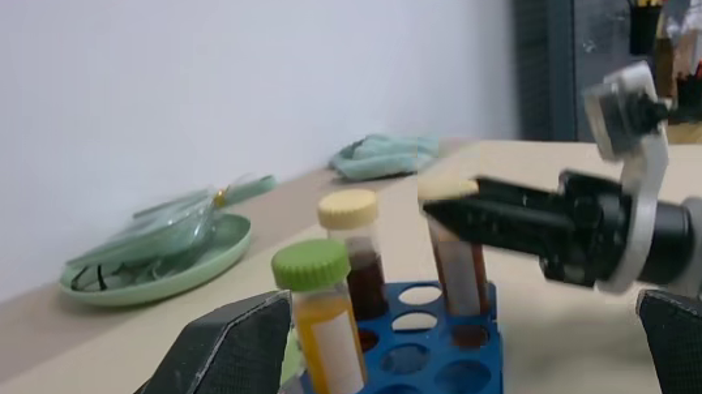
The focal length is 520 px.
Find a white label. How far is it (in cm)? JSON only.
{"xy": [334, 334], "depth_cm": 23.3}
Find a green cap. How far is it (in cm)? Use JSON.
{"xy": [308, 265], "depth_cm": 21.4}
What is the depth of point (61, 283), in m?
0.497
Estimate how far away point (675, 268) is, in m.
0.268
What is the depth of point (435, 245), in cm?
28.5
